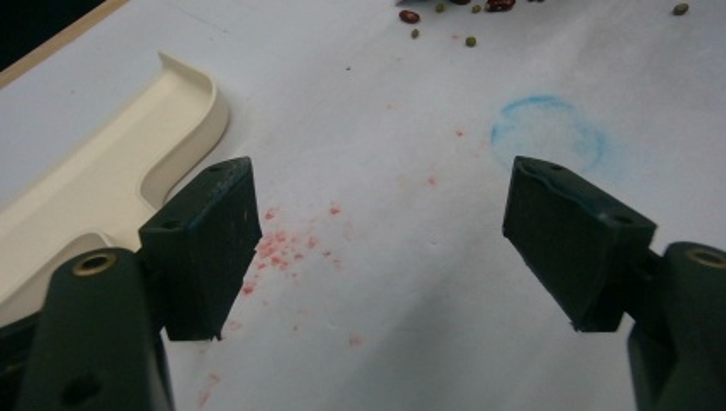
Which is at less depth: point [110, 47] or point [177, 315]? point [177, 315]
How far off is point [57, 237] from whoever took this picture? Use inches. 8.0
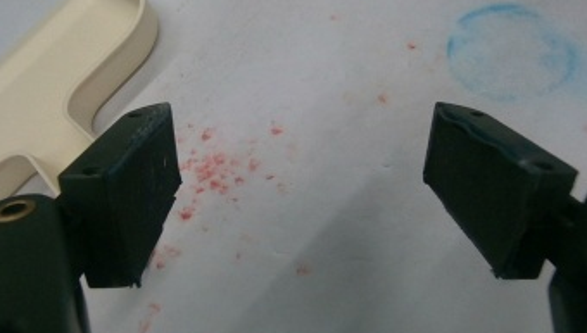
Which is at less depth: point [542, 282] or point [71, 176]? point [71, 176]
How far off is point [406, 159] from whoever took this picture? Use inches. 5.5
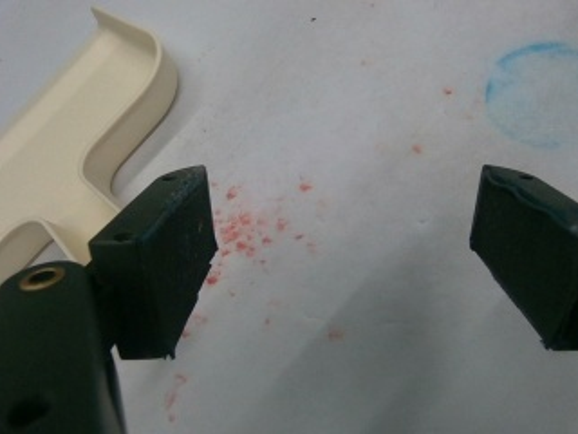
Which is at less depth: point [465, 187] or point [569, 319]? point [569, 319]
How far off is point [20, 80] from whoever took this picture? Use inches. 10.4
